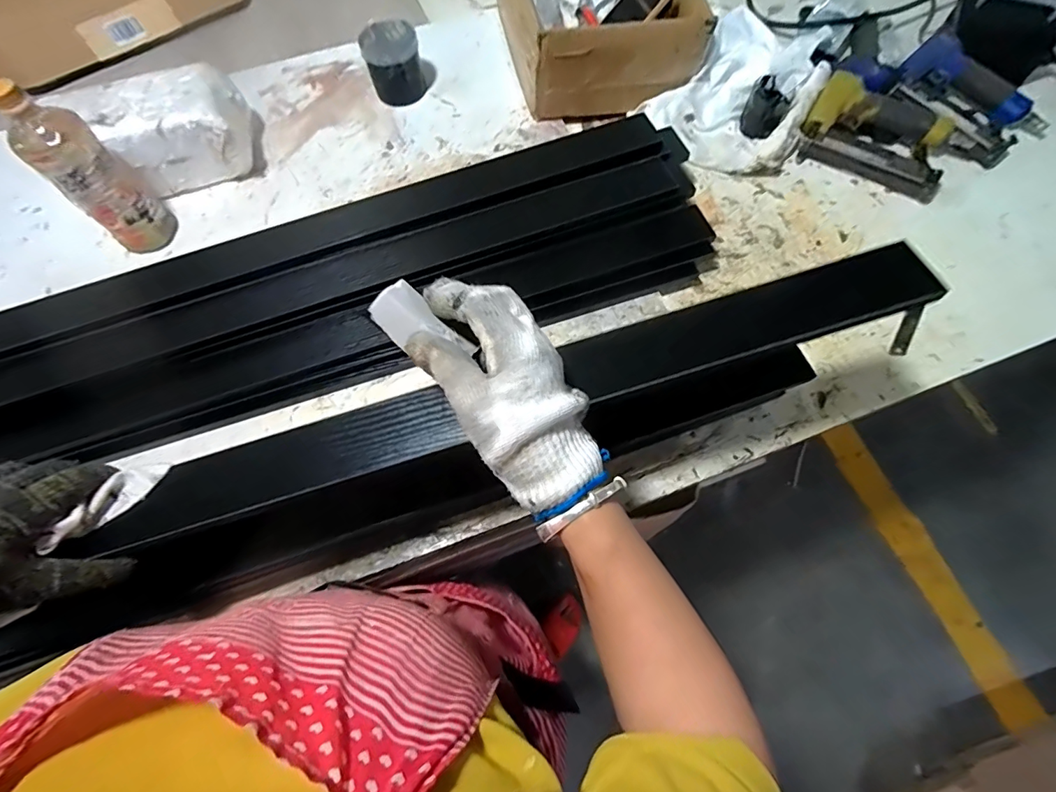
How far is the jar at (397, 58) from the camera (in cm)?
71.3
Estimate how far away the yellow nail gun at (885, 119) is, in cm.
65.8
